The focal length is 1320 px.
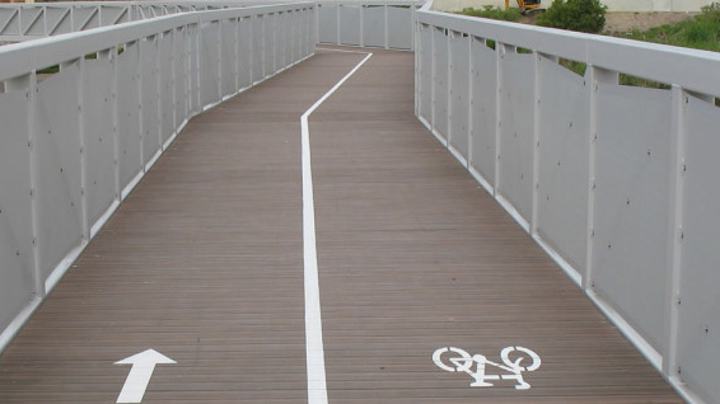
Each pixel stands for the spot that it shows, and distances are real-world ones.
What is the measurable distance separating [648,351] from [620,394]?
691 mm

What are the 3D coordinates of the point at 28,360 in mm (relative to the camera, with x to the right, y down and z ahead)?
(-1810, 864, 7148)

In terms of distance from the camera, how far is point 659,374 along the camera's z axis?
6.93 meters

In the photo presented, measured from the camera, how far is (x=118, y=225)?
11.2m

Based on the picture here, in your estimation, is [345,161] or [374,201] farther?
[345,161]

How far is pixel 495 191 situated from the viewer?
40.8 ft

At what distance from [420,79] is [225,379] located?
14503 mm

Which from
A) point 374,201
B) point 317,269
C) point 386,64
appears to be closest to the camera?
point 317,269

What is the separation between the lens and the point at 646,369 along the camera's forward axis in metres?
7.04

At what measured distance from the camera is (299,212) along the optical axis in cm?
1188

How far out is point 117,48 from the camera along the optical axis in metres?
12.5

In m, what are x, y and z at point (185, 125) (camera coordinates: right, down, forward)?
(-2.54, -1.12, 19.16)

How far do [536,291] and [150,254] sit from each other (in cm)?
303

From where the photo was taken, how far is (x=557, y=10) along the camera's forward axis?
69.3 m

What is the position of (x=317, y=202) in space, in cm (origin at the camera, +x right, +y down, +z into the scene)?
(-40, 1, 1246)

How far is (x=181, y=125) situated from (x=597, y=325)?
11.5 metres

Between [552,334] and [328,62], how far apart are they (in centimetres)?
2956

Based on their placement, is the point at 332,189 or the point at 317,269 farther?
the point at 332,189

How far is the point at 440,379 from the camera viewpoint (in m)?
6.85

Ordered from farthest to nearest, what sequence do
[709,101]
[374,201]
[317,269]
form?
[374,201] > [317,269] > [709,101]

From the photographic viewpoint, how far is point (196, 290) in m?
8.86

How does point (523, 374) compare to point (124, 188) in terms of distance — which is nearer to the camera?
point (523, 374)

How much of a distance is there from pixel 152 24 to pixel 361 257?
607 cm
